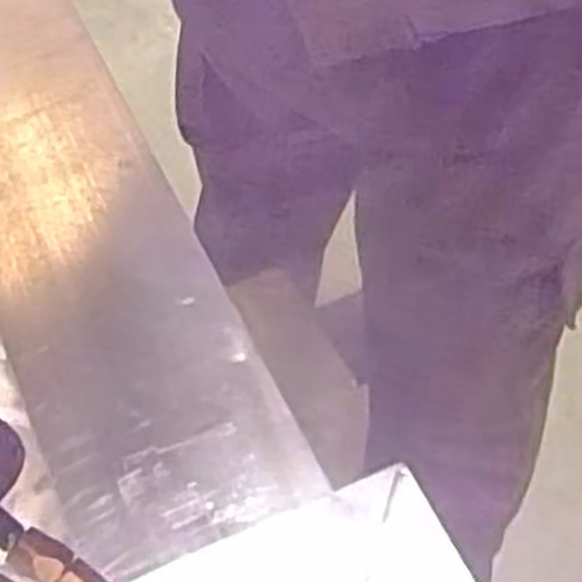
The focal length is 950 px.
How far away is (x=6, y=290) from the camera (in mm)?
424

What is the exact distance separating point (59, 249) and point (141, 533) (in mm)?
137

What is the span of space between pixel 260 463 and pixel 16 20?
0.942 ft

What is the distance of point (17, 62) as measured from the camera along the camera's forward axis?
1.619 feet

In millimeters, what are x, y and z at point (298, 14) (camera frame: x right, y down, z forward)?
(6, -203, 690)

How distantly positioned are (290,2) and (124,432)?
1.346 ft

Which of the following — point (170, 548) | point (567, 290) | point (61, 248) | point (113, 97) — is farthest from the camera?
point (567, 290)

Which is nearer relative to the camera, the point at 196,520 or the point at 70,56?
the point at 196,520

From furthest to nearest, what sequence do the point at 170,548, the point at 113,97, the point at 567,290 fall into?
the point at 567,290
the point at 113,97
the point at 170,548

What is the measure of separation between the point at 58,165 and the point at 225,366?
13.6 centimetres

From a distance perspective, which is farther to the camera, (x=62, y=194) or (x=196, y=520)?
(x=62, y=194)

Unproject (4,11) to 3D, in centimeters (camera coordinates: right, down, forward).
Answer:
(-16.2, -15.8, 51.5)

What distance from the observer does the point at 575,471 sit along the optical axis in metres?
1.259

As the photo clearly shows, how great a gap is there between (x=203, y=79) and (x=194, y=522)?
44.9cm

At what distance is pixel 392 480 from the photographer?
1.116 ft

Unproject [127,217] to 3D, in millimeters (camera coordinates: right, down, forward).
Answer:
(-78, -35, 449)

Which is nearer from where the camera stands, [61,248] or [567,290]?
[61,248]

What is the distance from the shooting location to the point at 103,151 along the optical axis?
0.465m

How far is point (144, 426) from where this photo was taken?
0.393m

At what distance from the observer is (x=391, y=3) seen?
2.212 feet

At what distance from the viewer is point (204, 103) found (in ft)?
2.453

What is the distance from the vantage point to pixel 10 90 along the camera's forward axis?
48.1 cm

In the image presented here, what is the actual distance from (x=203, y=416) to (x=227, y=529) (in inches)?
1.75
